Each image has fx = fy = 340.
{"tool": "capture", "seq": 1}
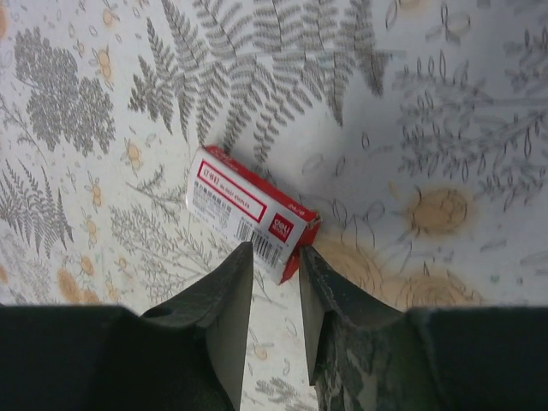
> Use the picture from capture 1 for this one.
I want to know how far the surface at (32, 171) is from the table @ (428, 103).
The surface at (32, 171) and the table @ (428, 103) sit about 0.333 meters from each other.
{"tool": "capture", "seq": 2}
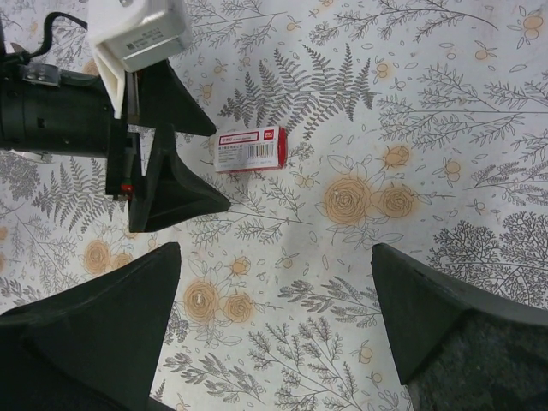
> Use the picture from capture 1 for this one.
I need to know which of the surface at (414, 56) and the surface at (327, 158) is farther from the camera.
Ranking the surface at (414, 56) and the surface at (327, 158) by depth, the farther comes out as the surface at (327, 158).
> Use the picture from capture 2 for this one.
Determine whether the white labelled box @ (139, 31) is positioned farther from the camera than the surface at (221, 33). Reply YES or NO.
NO.
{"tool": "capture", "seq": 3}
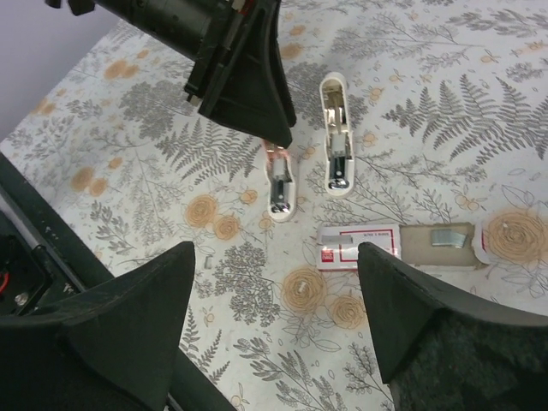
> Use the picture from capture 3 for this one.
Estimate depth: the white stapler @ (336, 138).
Looking through the camera, the white stapler @ (336, 138) is about 0.323 meters away.
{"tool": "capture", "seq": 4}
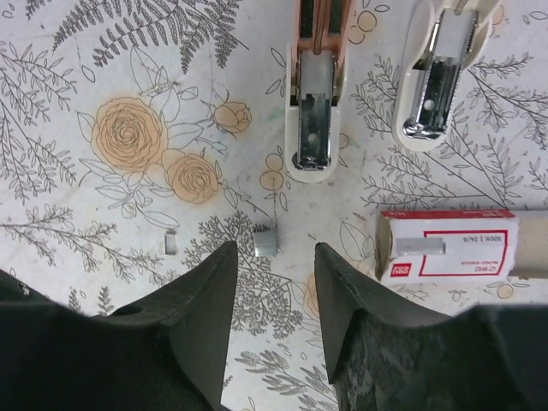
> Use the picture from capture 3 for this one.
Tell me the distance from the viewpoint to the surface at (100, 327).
Seen from the camera, the surface at (100, 327) lies at a depth of 0.071 meters.
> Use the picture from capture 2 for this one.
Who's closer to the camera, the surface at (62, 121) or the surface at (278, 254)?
Between the surface at (62, 121) and the surface at (278, 254), the one more in the foreground is the surface at (62, 121).
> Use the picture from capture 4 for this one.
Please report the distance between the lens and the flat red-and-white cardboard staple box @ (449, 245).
The depth of the flat red-and-white cardboard staple box @ (449, 245) is 0.169 meters.
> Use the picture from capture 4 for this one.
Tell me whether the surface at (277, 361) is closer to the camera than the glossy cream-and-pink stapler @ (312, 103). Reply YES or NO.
NO.
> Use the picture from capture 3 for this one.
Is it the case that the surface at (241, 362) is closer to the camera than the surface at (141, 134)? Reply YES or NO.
YES.
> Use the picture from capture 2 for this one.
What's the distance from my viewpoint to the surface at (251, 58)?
By my estimate, the surface at (251, 58) is 0.348 meters from the camera.
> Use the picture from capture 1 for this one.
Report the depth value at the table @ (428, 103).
The depth of the table @ (428, 103) is 0.120 meters.
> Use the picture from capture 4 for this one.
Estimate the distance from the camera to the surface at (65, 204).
The camera's distance to the surface at (65, 204) comes out to 0.188 meters.
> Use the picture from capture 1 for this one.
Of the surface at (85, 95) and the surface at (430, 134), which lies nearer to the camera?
When the surface at (85, 95) and the surface at (430, 134) are compared by distance to the camera, the closer is the surface at (430, 134).
